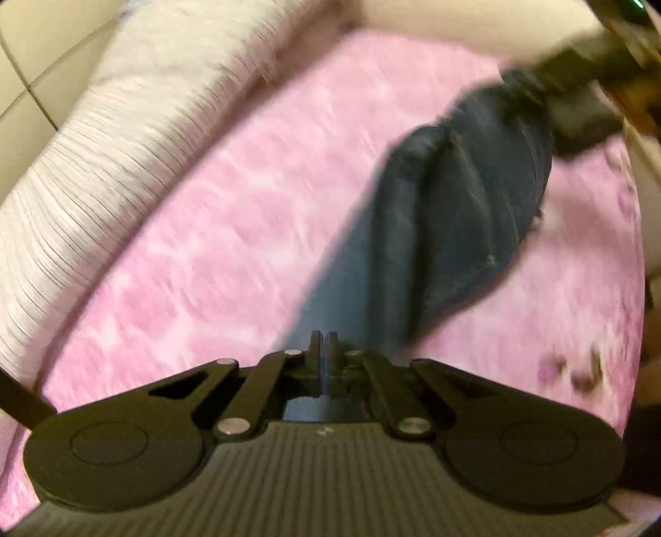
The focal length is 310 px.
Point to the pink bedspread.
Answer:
[215,248]

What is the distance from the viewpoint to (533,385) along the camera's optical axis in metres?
0.278

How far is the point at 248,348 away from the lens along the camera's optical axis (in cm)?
35.5

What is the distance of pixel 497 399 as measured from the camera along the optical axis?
66 millimetres

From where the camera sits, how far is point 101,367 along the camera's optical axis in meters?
0.364

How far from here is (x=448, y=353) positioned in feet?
1.011

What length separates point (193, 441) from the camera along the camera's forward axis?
2.15 inches

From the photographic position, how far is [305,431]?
6.1 cm

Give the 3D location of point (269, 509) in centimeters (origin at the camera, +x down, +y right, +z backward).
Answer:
(4.0, -1.0, -4.0)

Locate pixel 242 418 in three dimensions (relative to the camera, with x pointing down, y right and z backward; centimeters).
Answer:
(3.3, -2.0, -6.3)

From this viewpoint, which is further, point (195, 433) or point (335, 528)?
point (195, 433)

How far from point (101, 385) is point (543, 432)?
0.516m

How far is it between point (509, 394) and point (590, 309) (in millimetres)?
373

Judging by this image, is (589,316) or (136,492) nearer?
(136,492)

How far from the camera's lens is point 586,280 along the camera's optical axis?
12.34 inches

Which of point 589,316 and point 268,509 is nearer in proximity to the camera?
point 268,509

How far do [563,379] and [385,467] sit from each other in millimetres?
355

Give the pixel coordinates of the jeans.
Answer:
[445,231]

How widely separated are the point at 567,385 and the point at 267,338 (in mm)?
372
